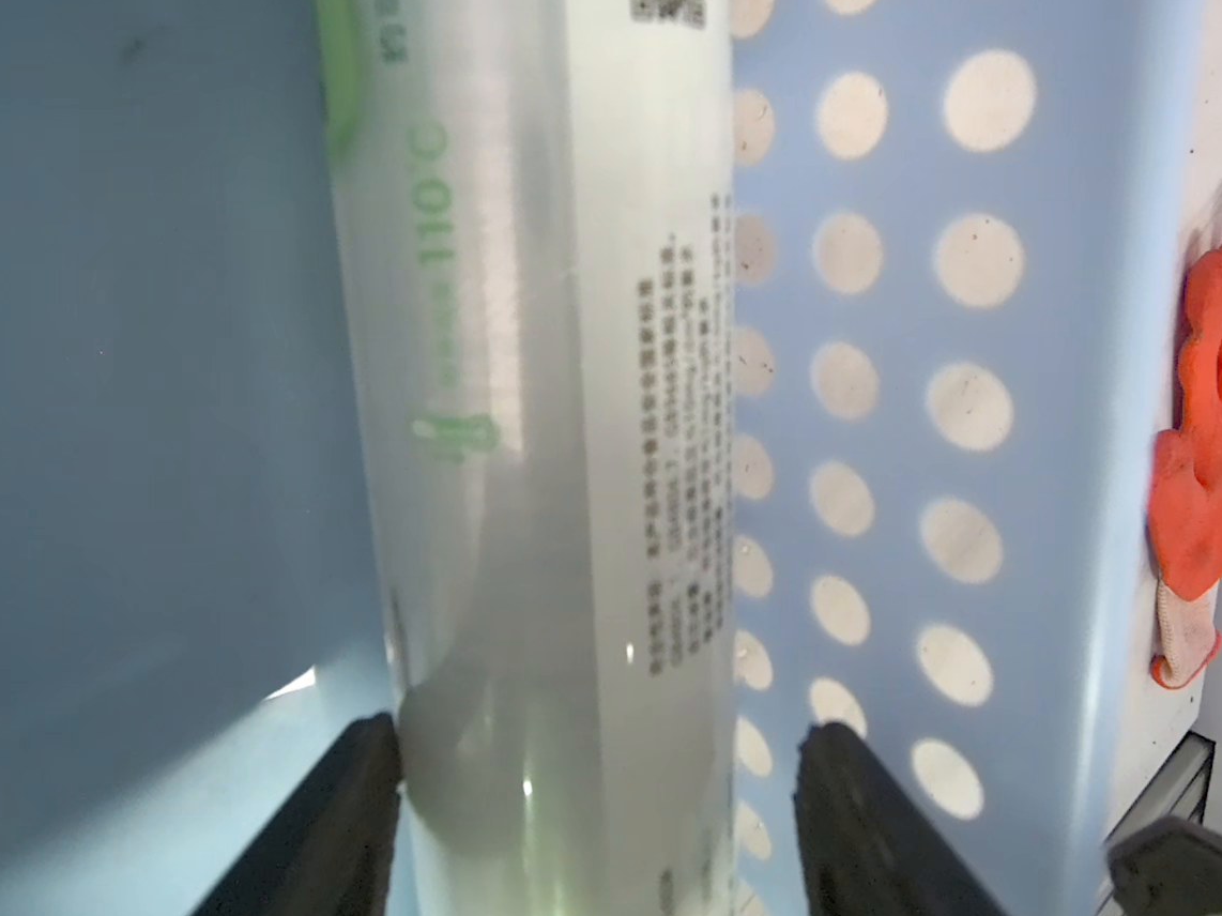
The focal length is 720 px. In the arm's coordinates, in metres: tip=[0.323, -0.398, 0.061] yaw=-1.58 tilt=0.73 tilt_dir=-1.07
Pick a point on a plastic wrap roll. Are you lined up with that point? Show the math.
Plastic wrap roll: at (546, 279)
Going straight down, the gripper lands at: (612, 764)
Gap right in the image ≈ -0.015 m
Gap up in the image ≈ 0.061 m
Image right, in the arm's axes = (cos(yaw), sin(yaw)) = (cos(-1.58), sin(-1.58)) = (-0.009, -1.000)
Image up, in the arm's axes = (-sin(yaw), cos(yaw)) = (1.000, -0.009)
Move = gap right · image right + gap up · image up = -0.015 · (-0.009, -1.000) + 0.061 · (1.000, -0.009) = (0.061, 0.014) m
Target = tip + move = (0.323, -0.398) + (0.061, 0.014) = (0.384, -0.384) m
Distance to move = √(0.061² + 0.014²) = 0.063 m
Lined up (within 0.02 m)? 0.063 ≥ 0.02, so no
